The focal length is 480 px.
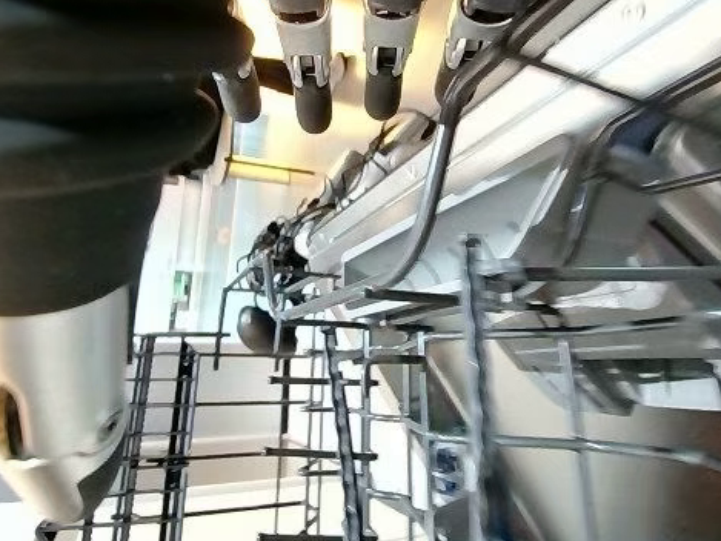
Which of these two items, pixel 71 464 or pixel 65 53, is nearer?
pixel 65 53

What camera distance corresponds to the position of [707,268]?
7.45 inches

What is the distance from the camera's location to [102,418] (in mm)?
88

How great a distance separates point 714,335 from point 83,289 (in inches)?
9.40

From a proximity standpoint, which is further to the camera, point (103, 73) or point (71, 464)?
point (71, 464)

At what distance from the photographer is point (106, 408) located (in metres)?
0.087

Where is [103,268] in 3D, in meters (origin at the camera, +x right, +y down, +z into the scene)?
(-0.038, 0.000, 0.068)

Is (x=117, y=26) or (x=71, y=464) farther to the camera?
(x=71, y=464)

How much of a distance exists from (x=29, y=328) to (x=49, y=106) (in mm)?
36

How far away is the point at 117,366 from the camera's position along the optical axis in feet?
0.275

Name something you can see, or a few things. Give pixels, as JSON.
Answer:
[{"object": "rack wire", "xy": [440, 172]}]

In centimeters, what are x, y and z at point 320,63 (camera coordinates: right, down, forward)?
(-1.3, -6.5, 15.1)

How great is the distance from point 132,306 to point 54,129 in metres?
0.037

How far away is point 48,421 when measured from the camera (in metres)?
0.081

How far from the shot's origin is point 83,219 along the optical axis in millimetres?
61

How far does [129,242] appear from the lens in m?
0.069

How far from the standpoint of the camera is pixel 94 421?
0.087 meters
